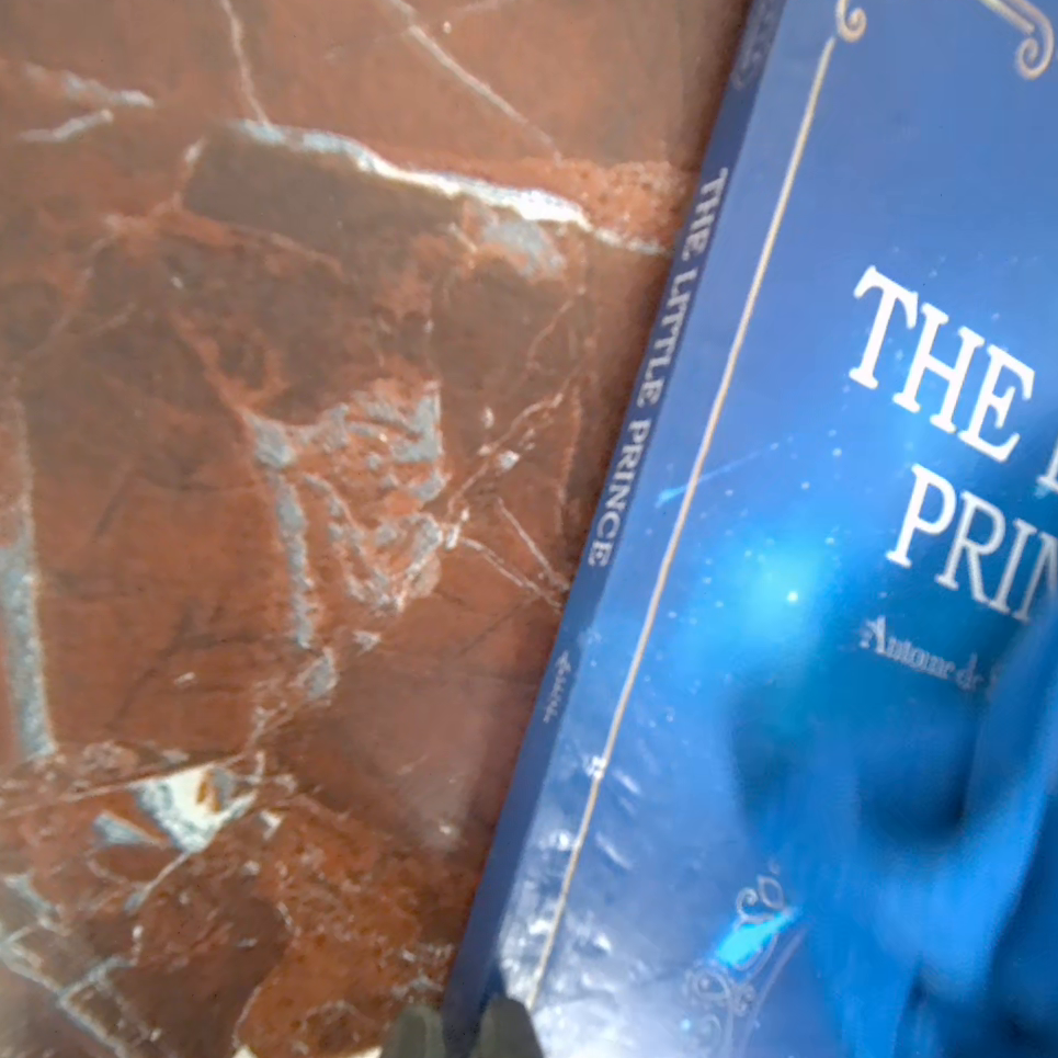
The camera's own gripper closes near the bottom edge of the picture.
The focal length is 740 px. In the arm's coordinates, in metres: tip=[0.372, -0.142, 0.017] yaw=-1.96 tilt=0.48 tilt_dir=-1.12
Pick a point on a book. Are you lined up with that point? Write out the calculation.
Book: at (1016, 253)
Going straight down, the gripper lands at: (444, 1004)
Gap right in the picture ≈ 0.089 m
Gap up in the picture ≈ 0.100 m
Picture right, in the arm's axes = (cos(yaw), sin(yaw)) = (cos(-1.96), sin(-1.96)) = (-0.379, -0.925)
Picture up, in the arm's axes = (-sin(yaw), cos(yaw)) = (0.925, -0.379)
Move = gap right * picture right + gap up * picture up = 0.089 * (-0.379, -0.925) + 0.100 * (0.925, -0.379) = (0.059, -0.120) m
New position = tip + move = (0.372, -0.142) + (0.059, -0.120) = (0.431, -0.262) m
Length of the move = sqrt(0.059^2 + (-0.120)^2) = 0.134 m
Lined up (within 0.02 m)? 0.134 >= 0.02, so no
